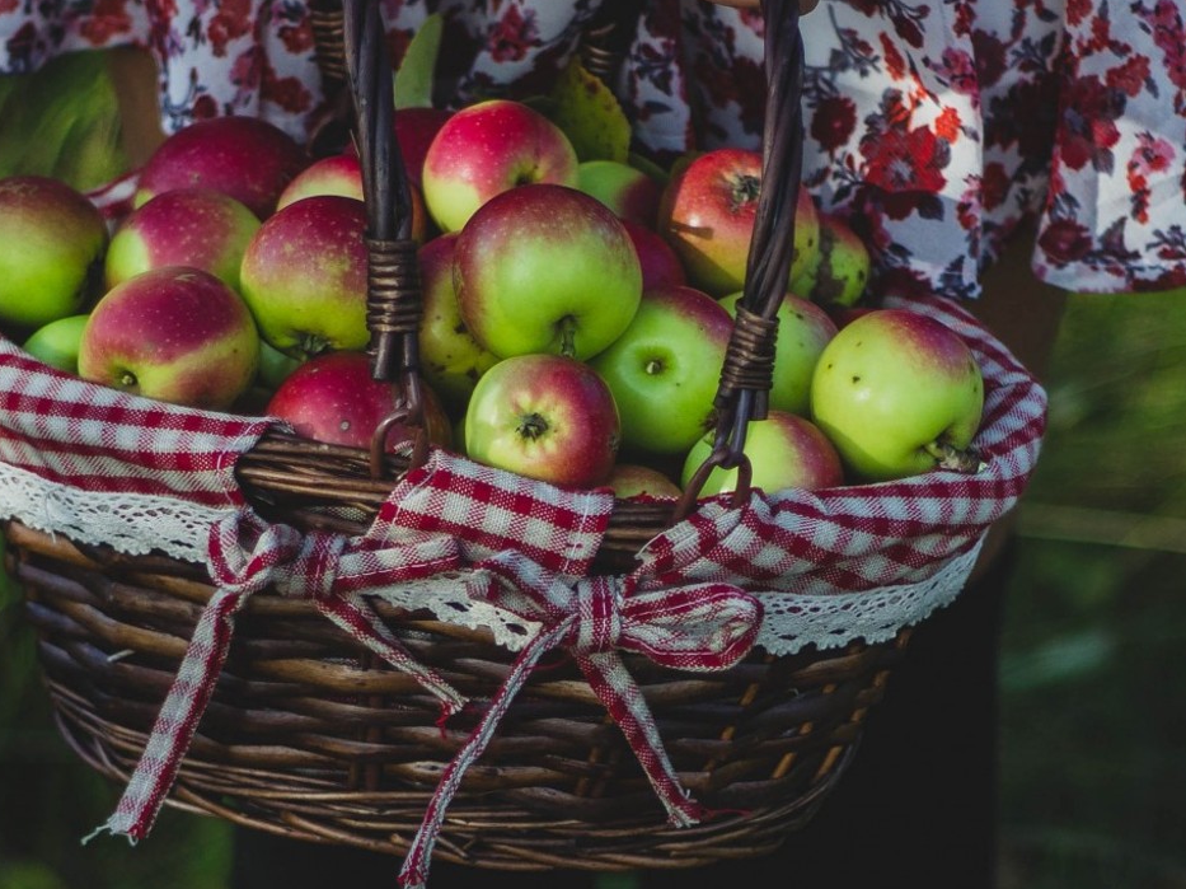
What is the direct line distance between the pile of apples at pixel <501, 299> and the wicker basket at pixel <446, 674>? Use a full sentence.
The straight-line distance between the pile of apples at pixel <501, 299> and the wicker basket at pixel <446, 674> is 4.9 in.
